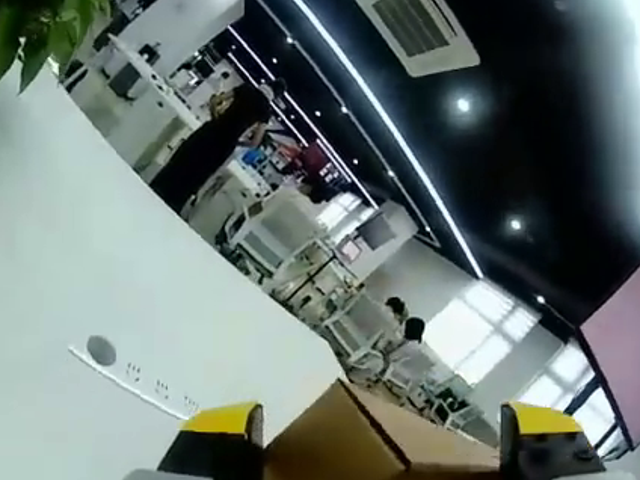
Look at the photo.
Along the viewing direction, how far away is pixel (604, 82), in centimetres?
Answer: 123.9
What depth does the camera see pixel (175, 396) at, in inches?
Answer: 12.9
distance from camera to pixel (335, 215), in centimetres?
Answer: 558.9
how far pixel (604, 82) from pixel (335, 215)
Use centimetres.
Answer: 464.0
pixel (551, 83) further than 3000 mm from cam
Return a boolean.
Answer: false
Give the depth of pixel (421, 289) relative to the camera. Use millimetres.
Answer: 5314
